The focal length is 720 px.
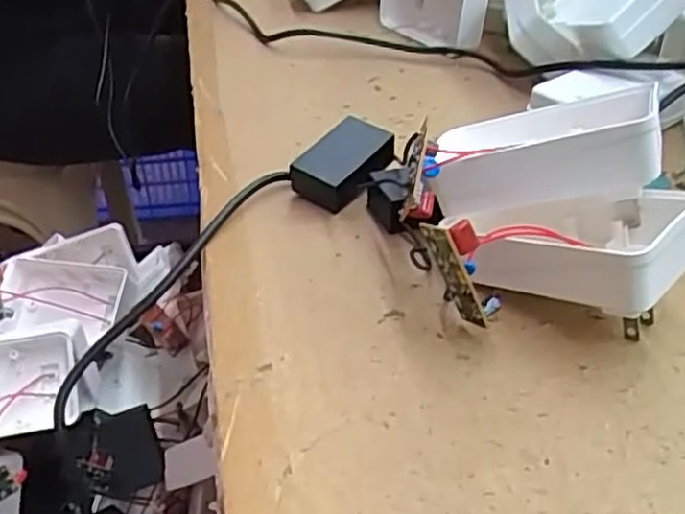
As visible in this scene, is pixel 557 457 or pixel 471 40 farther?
pixel 471 40

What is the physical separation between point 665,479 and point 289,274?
0.162 meters

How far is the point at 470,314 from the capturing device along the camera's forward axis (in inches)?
10.69

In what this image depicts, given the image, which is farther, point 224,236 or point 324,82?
point 324,82

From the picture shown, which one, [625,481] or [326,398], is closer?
[625,481]

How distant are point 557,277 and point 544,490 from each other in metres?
0.076

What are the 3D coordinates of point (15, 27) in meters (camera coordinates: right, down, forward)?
(-0.372, -0.262, 0.825)

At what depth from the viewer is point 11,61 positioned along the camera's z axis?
0.852m

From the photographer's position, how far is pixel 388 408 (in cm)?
25.2

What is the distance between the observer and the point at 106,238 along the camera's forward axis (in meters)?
0.532

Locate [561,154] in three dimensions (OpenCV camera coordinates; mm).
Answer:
(81, -38, 269)

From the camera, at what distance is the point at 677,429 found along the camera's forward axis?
0.802 ft

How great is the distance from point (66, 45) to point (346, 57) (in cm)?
47.2

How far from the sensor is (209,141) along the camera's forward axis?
413 millimetres

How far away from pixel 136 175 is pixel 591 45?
1.425 metres

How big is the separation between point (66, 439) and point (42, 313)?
95mm

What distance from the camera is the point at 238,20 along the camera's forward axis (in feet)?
1.849

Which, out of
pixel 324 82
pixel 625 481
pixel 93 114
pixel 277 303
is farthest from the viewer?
pixel 93 114

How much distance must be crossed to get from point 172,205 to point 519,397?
154.2 centimetres

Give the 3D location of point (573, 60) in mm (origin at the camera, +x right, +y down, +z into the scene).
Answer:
(135, -114, 423)

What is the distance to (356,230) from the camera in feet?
1.108

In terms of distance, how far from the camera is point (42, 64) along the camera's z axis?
84.9cm

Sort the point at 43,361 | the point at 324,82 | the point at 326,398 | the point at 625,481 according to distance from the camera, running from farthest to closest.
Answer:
1. the point at 324,82
2. the point at 43,361
3. the point at 326,398
4. the point at 625,481
